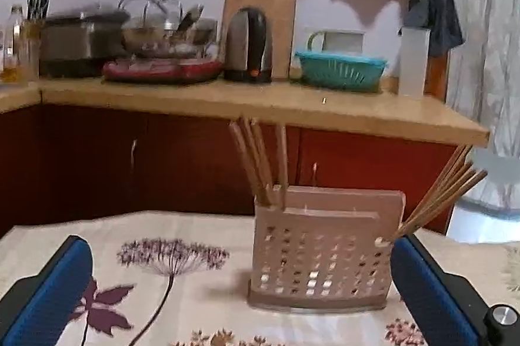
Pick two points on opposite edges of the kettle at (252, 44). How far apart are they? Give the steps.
Actual span ≈ 13.9 cm
Opposite edges: (225, 43), (271, 45)
Span in the image = √((271 - 225)² + (45 - 43)²) = 46 px
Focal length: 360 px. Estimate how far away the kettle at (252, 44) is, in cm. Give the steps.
Depth = focal length × actual span / span in the image = 360 × 13.9 / 46 = 108.8 cm
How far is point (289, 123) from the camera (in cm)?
74.7
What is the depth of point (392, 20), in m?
1.160
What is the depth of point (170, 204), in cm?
88.8
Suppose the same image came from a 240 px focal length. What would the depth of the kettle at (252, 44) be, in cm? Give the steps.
Depth = focal length × actual span / span in the image = 240 × 13.9 / 46 = 72.5 cm
